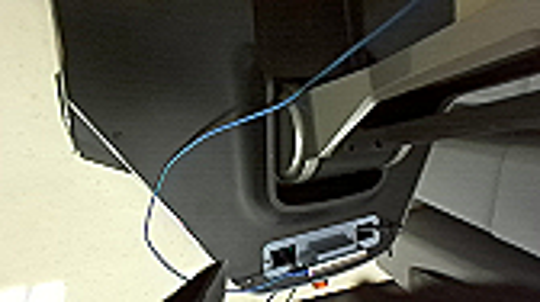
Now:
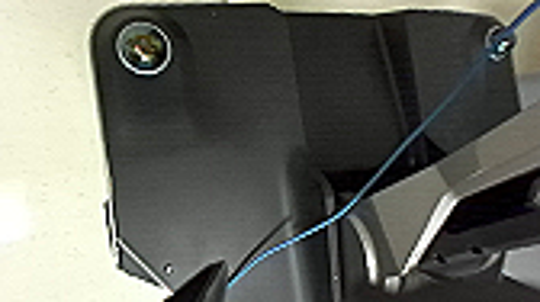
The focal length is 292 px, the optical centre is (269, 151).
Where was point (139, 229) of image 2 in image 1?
[90, 97]
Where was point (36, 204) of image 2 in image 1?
out of view
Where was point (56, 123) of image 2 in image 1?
[4, 17]
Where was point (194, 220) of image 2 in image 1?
[144, 95]
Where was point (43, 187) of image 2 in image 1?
out of view
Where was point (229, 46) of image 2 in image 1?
out of view
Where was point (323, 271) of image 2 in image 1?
[260, 151]
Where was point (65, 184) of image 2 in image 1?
[17, 84]
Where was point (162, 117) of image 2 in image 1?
out of view
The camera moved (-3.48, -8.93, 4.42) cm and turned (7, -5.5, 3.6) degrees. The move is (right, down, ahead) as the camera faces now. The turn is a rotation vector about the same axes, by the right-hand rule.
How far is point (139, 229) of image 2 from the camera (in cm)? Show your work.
In image 1: (90, 97)
Lens distortion: small
Corrected for the turn = (90, 97) rotated by (-7, 5.5, -3.6) degrees = (127, 145)
Disparity in y = 145 − 229 = -84 px
Pixels from centre = 145 − 151 = -6 px
Depth = (focal length × move down − pixels from centre × move ahead) ÷ disparity = (292 × (-8.93) − (-6) × 4.42) ÷ (-84) = (-2607.56 − (-26.52)) ÷ (-84) = -2581.04 ÷ (-84) = 30.7 cm
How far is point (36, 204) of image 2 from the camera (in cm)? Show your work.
In image 1: out of view, so can't triangulate
Estimated depth ≈ 53.0 cm
